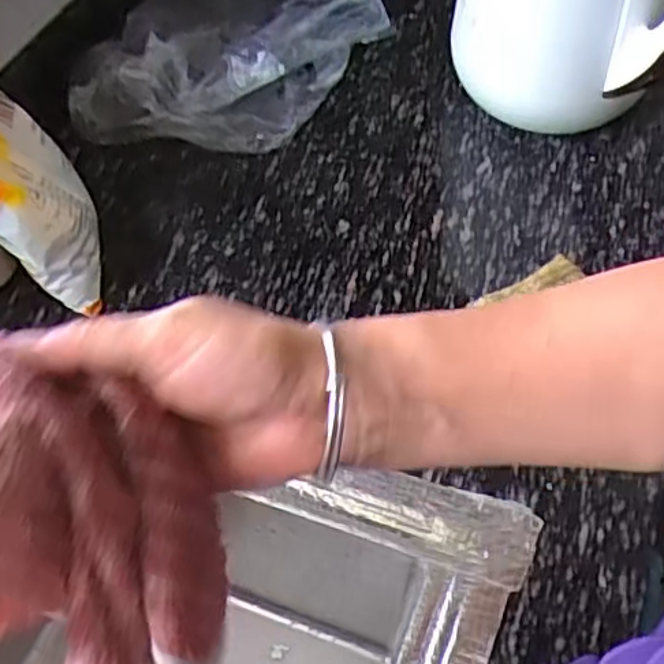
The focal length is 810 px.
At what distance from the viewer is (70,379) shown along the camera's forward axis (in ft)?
0.926

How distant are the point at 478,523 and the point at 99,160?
43.8 centimetres

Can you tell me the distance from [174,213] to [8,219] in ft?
0.507

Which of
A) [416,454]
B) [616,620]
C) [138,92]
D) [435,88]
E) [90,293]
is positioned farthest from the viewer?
[435,88]

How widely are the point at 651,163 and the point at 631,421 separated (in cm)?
41.7

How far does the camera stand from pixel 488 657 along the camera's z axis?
0.456m

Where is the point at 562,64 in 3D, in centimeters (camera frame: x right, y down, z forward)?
(20.7, -23.9, 73.0)

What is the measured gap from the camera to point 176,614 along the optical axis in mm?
298

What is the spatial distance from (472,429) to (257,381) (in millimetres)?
87

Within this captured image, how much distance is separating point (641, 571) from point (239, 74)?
0.492m

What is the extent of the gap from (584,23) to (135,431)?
0.563 meters

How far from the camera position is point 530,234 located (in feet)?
2.101

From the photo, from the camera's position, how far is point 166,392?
288 mm

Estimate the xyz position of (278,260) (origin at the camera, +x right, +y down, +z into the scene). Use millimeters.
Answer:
(-41, -55, 629)

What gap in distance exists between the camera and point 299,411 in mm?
296

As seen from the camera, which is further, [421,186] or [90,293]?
[421,186]

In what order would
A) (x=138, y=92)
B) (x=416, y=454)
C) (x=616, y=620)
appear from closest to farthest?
(x=416, y=454)
(x=616, y=620)
(x=138, y=92)

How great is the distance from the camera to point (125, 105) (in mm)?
678

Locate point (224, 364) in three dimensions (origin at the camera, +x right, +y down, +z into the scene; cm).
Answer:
(-3.8, 1.1, 28.6)

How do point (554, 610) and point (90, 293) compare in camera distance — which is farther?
point (90, 293)

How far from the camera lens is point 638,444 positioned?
1.046ft

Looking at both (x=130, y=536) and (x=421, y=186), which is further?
(x=421, y=186)

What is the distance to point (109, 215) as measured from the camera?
2.187 feet
